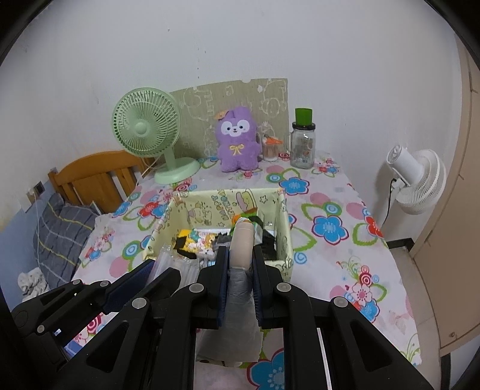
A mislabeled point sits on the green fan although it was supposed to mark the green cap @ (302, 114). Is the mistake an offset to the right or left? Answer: Left
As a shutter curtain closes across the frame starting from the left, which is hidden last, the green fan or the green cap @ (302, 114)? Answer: The green cap
